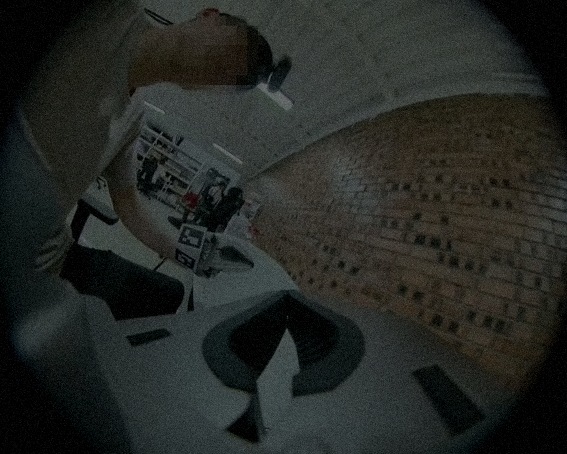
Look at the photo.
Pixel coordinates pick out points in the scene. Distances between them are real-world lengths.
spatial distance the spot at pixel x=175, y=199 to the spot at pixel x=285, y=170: 13 feet
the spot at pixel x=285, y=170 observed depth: 8 feet
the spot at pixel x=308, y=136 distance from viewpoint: 8 feet
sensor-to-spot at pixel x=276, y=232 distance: 5 feet
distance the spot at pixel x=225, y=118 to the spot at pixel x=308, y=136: 8 feet
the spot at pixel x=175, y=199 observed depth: 13 feet
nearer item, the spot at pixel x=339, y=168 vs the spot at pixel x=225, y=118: The spot at pixel x=339, y=168
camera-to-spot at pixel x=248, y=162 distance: 15 feet
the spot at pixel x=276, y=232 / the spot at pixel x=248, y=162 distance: 14 feet
